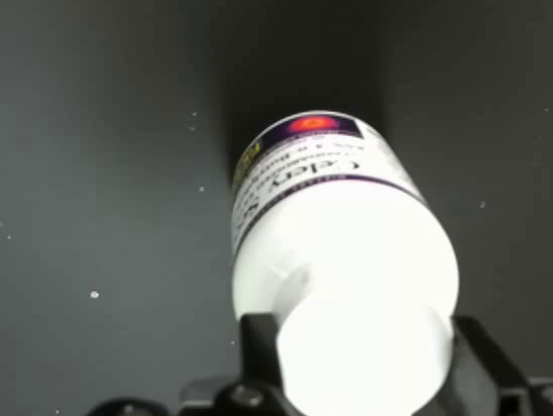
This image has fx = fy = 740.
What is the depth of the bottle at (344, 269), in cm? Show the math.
True size ~ 4.4 cm
Edges: (272, 314), (433, 215)
Size in pixels = sqrt((433 - 272)**2 + (314 - 215)**2) = 189 px
Distance from the camera = focal length * true size / size in pixels = 740 * 4.4 / 189 = 17.2 cm
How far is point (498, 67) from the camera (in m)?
0.253
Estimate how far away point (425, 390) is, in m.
0.158
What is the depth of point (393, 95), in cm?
25.4
